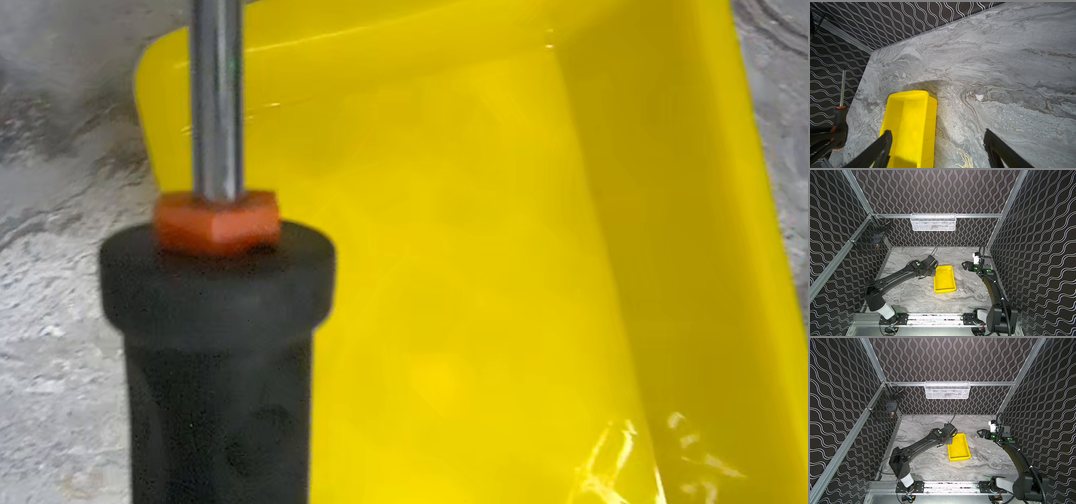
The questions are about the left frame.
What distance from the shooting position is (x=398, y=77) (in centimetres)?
27.5

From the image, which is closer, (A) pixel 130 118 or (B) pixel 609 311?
(A) pixel 130 118

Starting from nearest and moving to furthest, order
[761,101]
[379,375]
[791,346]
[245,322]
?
[245,322] < [791,346] < [379,375] < [761,101]

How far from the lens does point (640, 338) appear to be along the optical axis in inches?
11.73

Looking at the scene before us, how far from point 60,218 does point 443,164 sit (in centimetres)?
15.1

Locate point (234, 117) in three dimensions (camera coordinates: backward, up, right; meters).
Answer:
(-0.069, 0.013, -0.018)

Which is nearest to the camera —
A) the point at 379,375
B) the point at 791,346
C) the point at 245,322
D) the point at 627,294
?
the point at 245,322

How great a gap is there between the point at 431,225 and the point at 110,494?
0.16 metres

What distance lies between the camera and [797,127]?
34.3 centimetres

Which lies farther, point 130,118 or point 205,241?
point 130,118

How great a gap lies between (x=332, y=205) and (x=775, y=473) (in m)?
0.17

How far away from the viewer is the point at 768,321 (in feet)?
0.79

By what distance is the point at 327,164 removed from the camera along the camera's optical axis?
26.9cm

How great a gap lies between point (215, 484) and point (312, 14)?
0.16m

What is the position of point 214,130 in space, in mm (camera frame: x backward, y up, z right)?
(-68, 12, -19)

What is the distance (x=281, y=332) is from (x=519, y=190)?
0.24m

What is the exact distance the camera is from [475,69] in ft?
0.96

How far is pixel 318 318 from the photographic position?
0.07 metres

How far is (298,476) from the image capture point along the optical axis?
0.07 meters

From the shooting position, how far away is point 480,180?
11.43 inches

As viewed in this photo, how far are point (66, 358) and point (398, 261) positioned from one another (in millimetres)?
132

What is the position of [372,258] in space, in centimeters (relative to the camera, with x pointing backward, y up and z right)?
(-27.2, -0.3, -1.5)

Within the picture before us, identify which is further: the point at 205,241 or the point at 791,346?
the point at 791,346
